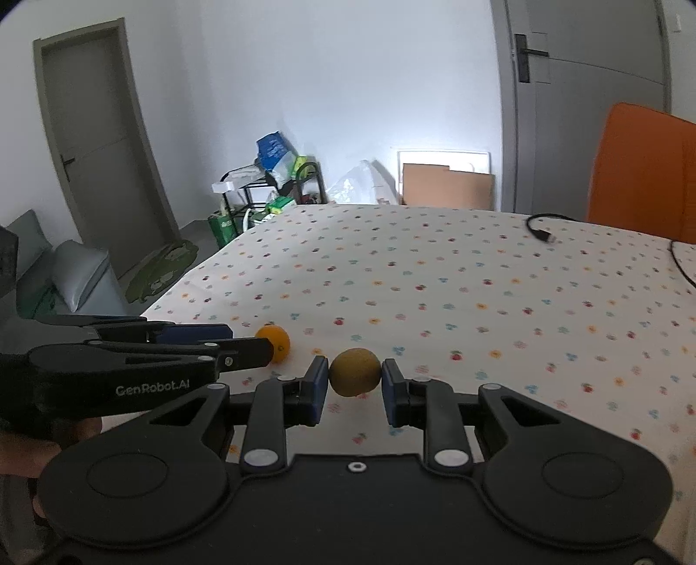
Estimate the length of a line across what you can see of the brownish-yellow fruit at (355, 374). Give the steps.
Actual size: about 2.1 cm
Endpoints: (355, 348), (355, 396)
Size in pixels = 396 - 348 = 48 px
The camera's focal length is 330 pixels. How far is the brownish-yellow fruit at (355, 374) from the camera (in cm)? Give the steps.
Distance = focal length * actual size / size in pixels = 330 * 2.1 / 48 = 14.4 cm
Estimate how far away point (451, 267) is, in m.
0.280
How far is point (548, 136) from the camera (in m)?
1.165
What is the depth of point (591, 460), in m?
0.046
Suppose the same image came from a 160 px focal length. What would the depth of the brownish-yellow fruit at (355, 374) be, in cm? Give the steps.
Distance = focal length * actual size / size in pixels = 160 * 2.1 / 48 = 7.0 cm
